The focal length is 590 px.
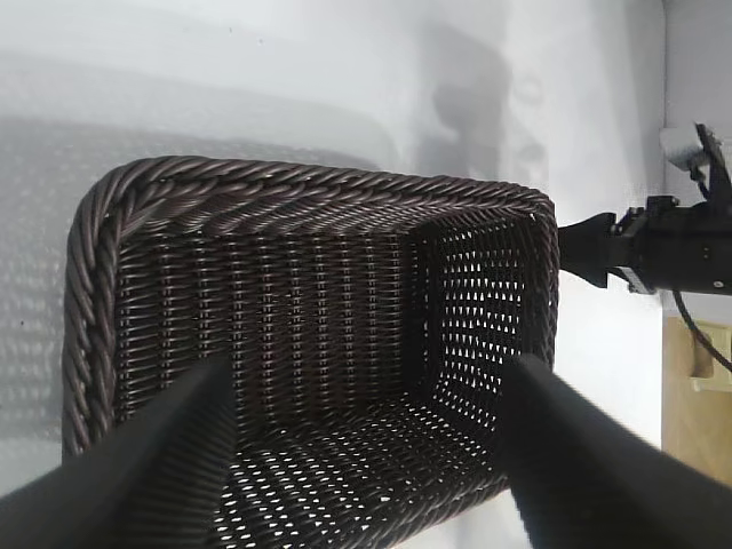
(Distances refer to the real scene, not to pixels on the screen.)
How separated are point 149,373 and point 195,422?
0.753ft

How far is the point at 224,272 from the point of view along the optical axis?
0.328 metres

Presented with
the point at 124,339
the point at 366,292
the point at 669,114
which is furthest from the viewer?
the point at 669,114

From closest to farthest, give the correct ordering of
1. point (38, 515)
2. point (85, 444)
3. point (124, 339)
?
point (38, 515) < point (85, 444) < point (124, 339)

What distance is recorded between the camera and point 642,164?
667mm

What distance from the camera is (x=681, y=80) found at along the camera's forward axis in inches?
27.02

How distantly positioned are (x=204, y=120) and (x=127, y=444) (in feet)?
0.905

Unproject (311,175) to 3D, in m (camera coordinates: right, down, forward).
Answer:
(-0.026, -0.035, 0.250)

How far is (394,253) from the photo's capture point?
0.401 meters

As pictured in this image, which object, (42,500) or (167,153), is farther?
(167,153)

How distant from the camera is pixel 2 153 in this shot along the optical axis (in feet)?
0.895

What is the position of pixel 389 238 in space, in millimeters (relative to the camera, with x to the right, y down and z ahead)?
(11, -14, 396)

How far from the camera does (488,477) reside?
1.107 feet

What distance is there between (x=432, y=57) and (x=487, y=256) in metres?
0.172

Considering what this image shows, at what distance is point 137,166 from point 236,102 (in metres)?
0.147

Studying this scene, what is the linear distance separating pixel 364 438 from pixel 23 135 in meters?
0.243

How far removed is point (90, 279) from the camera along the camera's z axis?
0.652 feet

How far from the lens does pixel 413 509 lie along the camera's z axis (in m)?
0.306

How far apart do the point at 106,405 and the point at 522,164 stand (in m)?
0.414

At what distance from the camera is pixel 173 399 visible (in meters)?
0.097

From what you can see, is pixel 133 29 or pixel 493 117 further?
pixel 493 117

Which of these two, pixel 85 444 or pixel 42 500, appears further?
pixel 85 444

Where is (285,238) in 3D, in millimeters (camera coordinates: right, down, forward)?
(-52, -12, 350)
